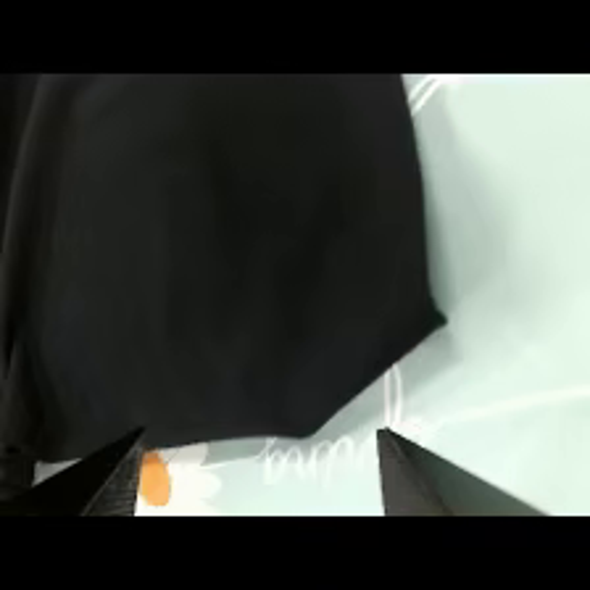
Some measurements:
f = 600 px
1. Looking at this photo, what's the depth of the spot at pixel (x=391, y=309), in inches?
9.6
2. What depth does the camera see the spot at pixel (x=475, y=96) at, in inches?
8.3
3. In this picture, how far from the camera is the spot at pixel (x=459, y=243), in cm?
22.4
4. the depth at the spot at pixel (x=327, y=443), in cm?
28.2
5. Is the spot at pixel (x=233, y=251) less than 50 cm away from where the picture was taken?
yep
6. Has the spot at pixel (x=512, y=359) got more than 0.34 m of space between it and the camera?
nope
